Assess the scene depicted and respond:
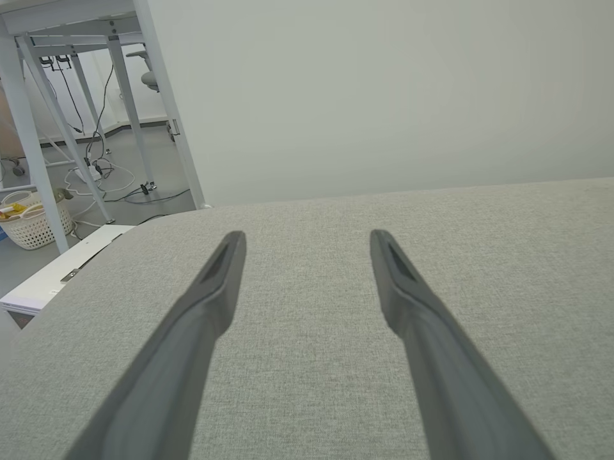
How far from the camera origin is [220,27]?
0.56 meters

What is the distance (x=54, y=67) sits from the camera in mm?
1995

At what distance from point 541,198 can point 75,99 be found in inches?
112.47

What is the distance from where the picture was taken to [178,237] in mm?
428

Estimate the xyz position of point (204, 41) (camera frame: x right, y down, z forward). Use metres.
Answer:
(-0.198, -0.366, 0.579)

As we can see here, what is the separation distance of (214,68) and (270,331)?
1.819 ft

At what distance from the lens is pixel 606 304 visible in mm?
250

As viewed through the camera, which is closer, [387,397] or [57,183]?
[387,397]

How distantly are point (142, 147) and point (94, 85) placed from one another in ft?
5.07

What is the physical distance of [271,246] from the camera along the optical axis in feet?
1.22

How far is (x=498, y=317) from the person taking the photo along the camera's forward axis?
25.2 centimetres

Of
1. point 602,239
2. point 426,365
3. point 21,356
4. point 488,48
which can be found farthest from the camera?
point 488,48

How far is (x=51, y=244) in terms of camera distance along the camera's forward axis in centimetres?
125.2

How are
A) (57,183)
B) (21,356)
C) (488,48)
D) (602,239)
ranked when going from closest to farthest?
1. (21,356)
2. (602,239)
3. (488,48)
4. (57,183)

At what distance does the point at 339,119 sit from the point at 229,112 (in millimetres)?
234

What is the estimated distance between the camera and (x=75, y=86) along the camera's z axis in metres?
2.15

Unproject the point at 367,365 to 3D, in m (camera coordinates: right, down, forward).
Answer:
(0.044, 0.099, 0.233)

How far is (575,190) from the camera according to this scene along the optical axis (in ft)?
1.40

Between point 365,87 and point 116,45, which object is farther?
point 116,45

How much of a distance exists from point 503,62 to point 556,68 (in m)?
0.10

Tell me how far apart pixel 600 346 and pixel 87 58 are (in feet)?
10.58

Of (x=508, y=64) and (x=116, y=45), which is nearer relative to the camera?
(x=508, y=64)

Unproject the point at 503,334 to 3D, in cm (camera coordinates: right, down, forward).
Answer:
(14.9, 7.9, 24.0)
